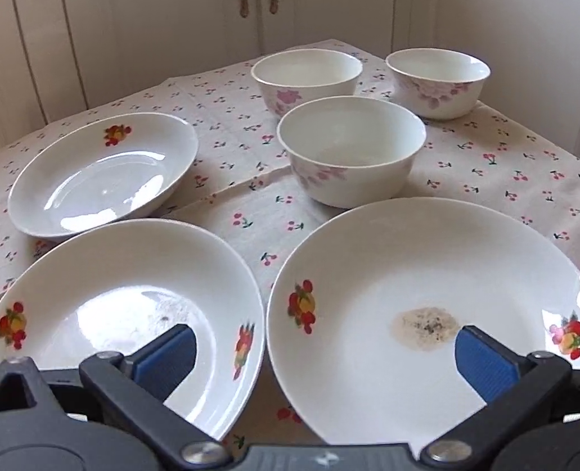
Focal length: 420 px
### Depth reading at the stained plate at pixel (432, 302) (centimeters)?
about 24 centimeters

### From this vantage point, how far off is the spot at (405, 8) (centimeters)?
about 91 centimeters

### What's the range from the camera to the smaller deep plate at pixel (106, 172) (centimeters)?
about 38 centimeters

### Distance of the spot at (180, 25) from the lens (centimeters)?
about 72 centimeters

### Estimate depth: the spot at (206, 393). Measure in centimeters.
about 21 centimeters

